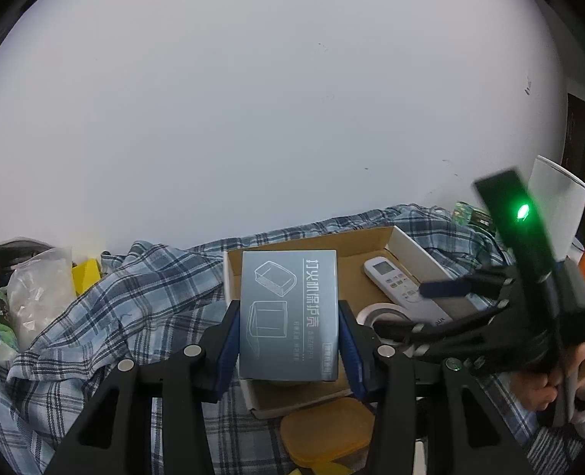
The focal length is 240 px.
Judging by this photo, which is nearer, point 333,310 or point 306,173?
point 333,310

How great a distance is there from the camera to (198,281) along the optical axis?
261mm

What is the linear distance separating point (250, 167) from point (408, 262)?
0.840ft

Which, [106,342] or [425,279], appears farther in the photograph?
[425,279]

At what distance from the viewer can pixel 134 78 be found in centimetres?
18.8

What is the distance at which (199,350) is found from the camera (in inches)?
2.88

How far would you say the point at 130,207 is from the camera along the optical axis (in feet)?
0.895

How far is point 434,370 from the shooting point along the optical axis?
6.4cm

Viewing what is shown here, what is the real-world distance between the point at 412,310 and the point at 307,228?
216mm

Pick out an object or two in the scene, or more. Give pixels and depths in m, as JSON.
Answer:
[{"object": "shallow cardboard tray", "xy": [351, 239], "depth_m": 0.308}, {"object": "grey printed box", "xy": [288, 312], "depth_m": 0.099}, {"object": "remote", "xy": [400, 287], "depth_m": 0.250}, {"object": "blue plaid cloth", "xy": [98, 312], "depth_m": 0.175}, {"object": "orange lid", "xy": [328, 435], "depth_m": 0.104}]

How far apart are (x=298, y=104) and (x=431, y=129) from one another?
299 millimetres

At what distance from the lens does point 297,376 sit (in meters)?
0.088

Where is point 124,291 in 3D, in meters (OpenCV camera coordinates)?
(-0.182, 0.058, 0.202)

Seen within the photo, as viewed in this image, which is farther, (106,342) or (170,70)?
(170,70)

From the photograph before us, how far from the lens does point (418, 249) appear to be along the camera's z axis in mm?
276

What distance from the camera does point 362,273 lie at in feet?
0.961

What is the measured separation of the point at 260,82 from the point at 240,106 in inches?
1.67

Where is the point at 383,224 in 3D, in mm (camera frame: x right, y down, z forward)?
(149, -22, 364)
